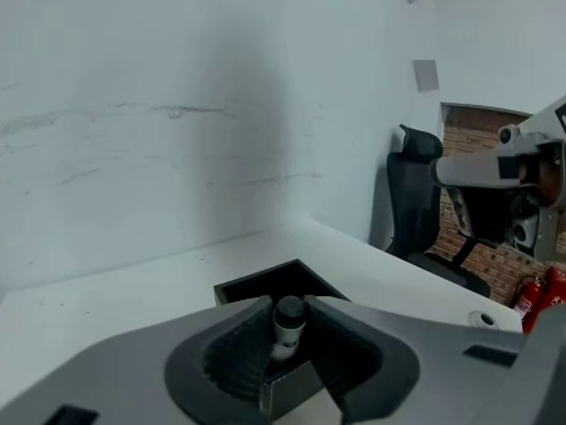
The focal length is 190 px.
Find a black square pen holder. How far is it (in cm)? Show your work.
Location: (260, 285)
Edges: (217, 284), (321, 278)
Span in the image = √((321 - 217)² + (284 - 278)²) = 104 px
Real span ≈ 8.9 cm
Distance from the camera = focal length · real span / span in the image = 190 · 8.9 / 104 = 16.3 cm
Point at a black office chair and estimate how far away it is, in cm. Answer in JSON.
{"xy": [415, 203], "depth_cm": 84.0}
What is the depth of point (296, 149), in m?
0.483
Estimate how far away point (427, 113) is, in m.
0.992
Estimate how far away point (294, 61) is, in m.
0.397
